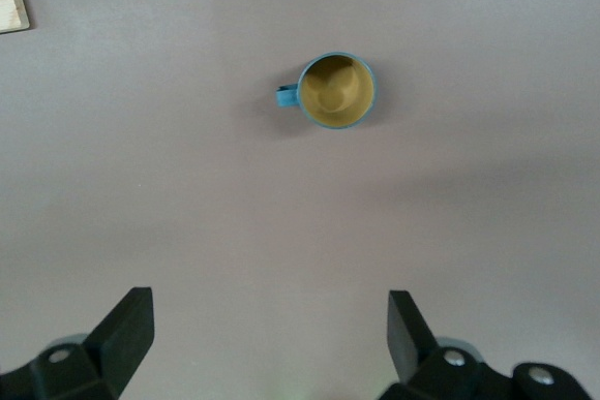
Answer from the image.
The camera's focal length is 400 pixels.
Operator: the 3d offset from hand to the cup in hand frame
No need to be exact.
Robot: right 56 mm, up 97 mm, forward 361 mm
